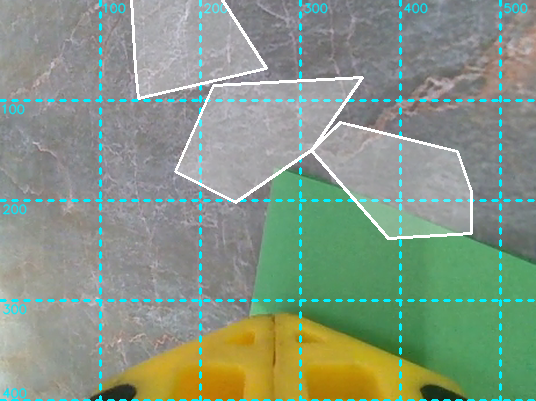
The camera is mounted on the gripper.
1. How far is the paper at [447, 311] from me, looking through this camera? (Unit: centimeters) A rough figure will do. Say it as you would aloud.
seven centimetres
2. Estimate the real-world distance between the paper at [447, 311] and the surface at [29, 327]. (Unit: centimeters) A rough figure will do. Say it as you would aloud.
twenty centimetres
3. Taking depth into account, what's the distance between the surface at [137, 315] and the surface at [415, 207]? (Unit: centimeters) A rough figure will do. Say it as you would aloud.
ten centimetres
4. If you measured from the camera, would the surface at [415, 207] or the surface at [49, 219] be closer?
the surface at [415, 207]
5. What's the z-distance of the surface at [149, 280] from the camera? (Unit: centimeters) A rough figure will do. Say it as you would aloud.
thirteen centimetres
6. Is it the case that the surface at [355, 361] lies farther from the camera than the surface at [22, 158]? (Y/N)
N
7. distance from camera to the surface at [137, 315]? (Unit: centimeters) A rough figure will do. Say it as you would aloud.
fourteen centimetres
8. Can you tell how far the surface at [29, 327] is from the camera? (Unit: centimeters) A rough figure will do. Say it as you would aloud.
twenty-one centimetres
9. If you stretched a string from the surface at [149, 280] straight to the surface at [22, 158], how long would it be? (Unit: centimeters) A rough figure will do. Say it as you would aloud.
eleven centimetres
